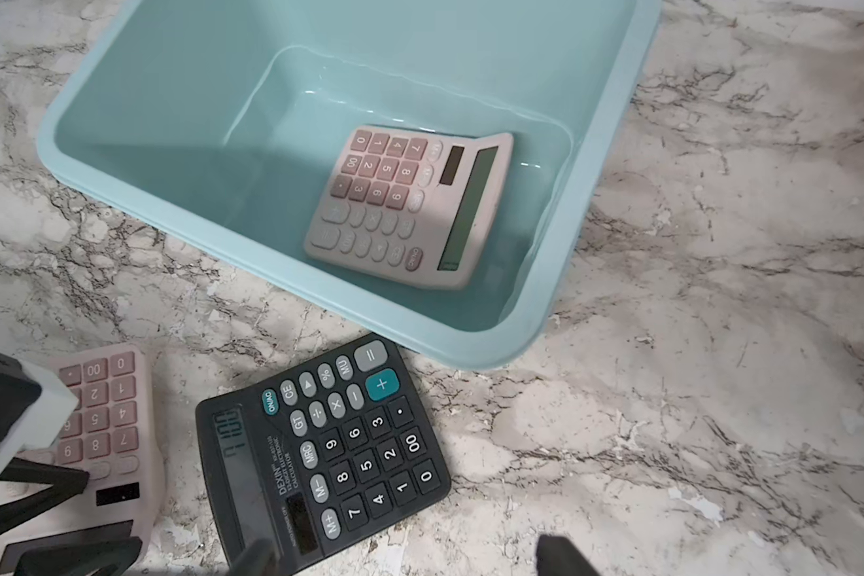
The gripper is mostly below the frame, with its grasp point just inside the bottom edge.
left/right + up/down from the gripper axis to the pale calculator @ (413,190)
A rough figure will do.
11 millimetres right, 19 millimetres up
gripper pushed 460 millimetres where it points... still short of the pale calculator @ (413,190)? Answer yes or no.
no
The light teal storage box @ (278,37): left or right of the hand?
left
Where does the black calculator @ (322,452) sit laterally compared with the fingertips? A rough figure will do.
51 millimetres left
how far is the light teal storage box off the gripper line vertically in the hand cam
A rough figure will do.
118 millimetres up
